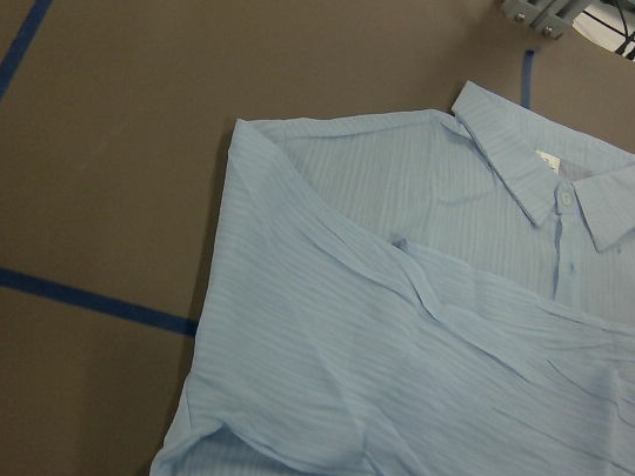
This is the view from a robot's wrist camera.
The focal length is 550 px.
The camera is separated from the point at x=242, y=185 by 15 inches.
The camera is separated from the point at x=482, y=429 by 14 inches.
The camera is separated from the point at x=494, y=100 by 19 inches.
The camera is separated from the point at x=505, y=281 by 17 inches.
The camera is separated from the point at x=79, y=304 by 12 inches.
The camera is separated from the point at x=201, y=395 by 12 inches.
